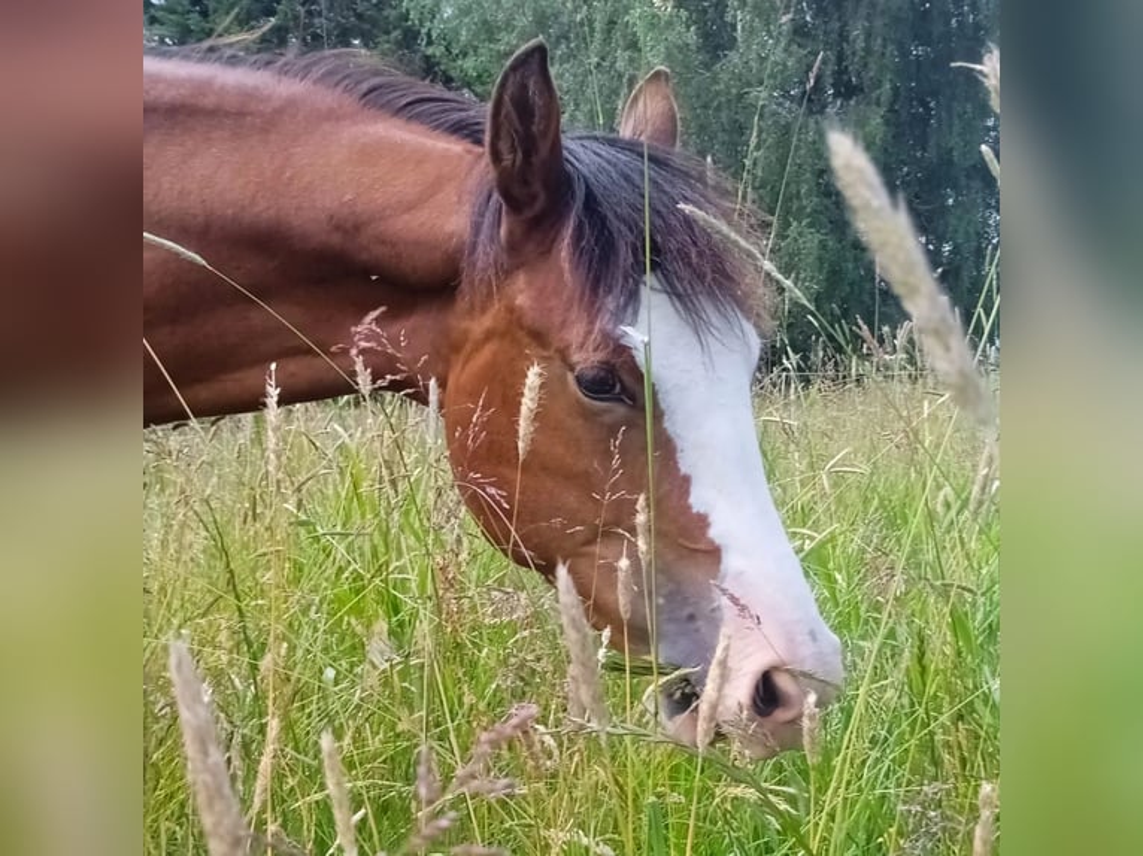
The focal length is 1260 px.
What's the distance to the bay horse at pixel (x=490, y=315) from the camera position?
~1.45 m
